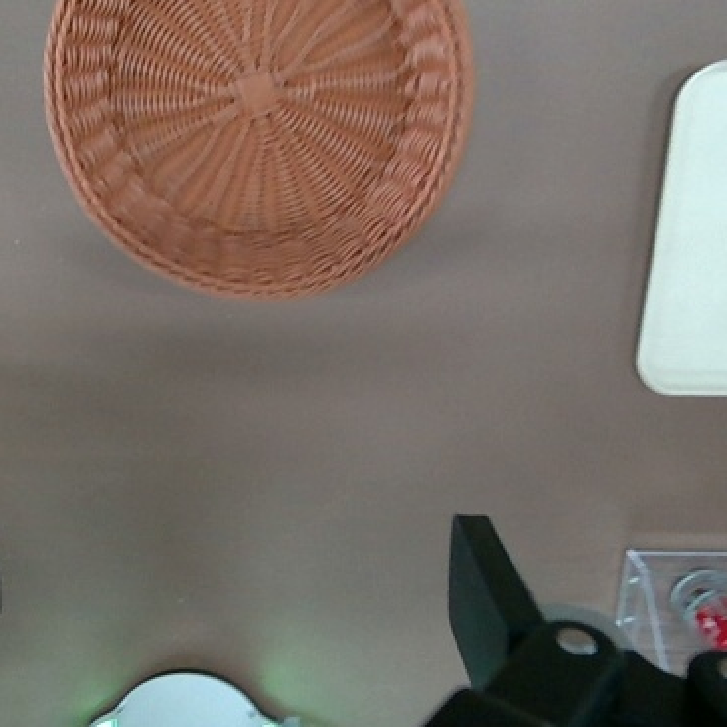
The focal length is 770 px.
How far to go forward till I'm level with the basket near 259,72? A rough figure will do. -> 17 inches
